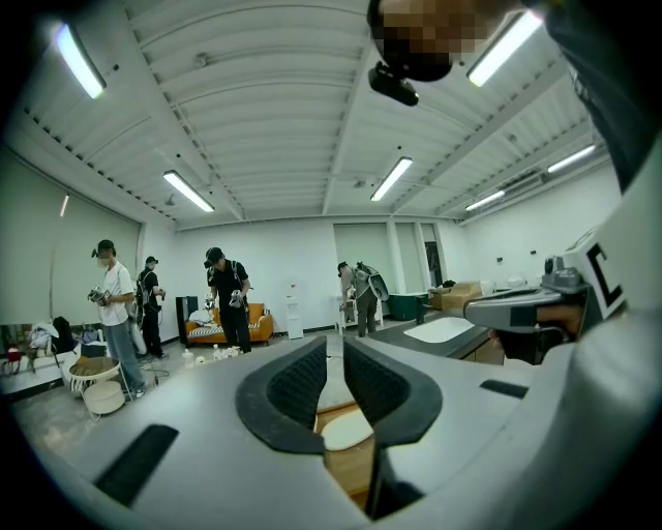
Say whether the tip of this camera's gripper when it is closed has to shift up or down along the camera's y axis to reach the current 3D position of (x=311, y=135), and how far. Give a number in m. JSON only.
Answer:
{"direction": "up", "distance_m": 1.566}

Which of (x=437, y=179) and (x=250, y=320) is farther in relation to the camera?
(x=250, y=320)

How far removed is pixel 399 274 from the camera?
3747mm

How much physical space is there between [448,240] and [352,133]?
4.34 metres

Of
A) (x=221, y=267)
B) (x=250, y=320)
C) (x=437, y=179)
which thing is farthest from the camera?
(x=250, y=320)

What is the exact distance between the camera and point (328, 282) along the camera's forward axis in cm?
335.7

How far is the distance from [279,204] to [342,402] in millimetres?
3377

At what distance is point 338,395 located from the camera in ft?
3.91

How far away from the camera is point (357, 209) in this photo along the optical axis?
3.58 metres

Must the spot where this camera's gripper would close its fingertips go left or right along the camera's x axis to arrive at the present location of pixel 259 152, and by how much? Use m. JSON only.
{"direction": "left", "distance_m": 0.990}

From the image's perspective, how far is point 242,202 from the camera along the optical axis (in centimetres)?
271.8

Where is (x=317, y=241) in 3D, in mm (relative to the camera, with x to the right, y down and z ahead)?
(-406, -469, 3434)

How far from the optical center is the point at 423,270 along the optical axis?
3986mm

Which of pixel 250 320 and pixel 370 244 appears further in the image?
pixel 370 244

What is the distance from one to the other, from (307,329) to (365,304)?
1.55 meters

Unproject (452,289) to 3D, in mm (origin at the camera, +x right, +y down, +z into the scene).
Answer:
(2595, 590, 2975)

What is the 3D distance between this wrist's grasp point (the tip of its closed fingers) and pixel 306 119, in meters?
2.02

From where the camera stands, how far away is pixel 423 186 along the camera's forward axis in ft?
8.70

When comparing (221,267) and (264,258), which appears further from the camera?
(264,258)

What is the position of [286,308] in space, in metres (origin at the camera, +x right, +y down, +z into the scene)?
(-0.959, 0.901, 2.903)

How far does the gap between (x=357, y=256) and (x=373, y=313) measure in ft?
5.32

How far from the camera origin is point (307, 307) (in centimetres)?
319.9

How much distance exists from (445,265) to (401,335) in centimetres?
434.2

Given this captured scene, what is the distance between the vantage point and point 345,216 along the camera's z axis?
3.68 meters

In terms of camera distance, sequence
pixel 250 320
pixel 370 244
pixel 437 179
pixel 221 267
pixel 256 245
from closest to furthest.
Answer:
pixel 221 267 → pixel 437 179 → pixel 250 320 → pixel 256 245 → pixel 370 244

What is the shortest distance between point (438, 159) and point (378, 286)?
227.1cm

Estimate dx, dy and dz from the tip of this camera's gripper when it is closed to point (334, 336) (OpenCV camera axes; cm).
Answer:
(-2.1, 132.4, 263.1)
